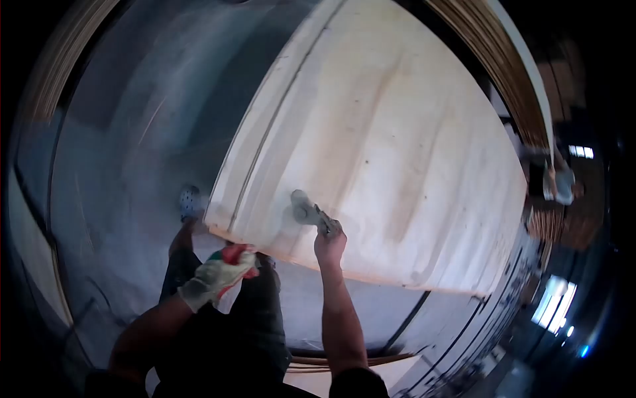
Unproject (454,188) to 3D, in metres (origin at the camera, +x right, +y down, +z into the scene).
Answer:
(0.658, -0.049, 0.785)

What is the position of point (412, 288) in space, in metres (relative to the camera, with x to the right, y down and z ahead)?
(0.476, 0.430, 0.827)

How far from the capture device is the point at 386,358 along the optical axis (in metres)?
1.734

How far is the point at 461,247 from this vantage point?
2.882ft

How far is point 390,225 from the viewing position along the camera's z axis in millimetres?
719

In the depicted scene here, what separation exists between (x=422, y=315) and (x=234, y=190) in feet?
7.488

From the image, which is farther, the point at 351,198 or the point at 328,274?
the point at 351,198

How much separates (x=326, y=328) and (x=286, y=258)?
0.275 metres

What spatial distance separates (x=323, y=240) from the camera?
1.609 feet

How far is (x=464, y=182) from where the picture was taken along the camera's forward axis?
80.3 cm

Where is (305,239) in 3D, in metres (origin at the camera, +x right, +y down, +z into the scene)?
(-0.027, 0.125, 0.626)

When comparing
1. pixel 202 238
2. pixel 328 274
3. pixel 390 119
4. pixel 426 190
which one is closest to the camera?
pixel 328 274

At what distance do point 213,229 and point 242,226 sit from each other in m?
0.097

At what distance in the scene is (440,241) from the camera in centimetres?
81.4

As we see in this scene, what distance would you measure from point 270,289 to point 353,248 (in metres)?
0.330

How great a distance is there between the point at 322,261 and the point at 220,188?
13.96 inches

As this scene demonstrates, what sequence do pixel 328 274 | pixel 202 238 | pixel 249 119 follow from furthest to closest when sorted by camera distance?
pixel 202 238 → pixel 249 119 → pixel 328 274

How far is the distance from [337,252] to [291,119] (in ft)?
1.284

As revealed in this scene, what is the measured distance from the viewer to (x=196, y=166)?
1.012 m

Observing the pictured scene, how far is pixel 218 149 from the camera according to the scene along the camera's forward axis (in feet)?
3.635

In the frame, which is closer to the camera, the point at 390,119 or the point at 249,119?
the point at 249,119

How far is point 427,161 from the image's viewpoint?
724mm

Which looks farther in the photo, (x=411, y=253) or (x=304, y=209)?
(x=411, y=253)
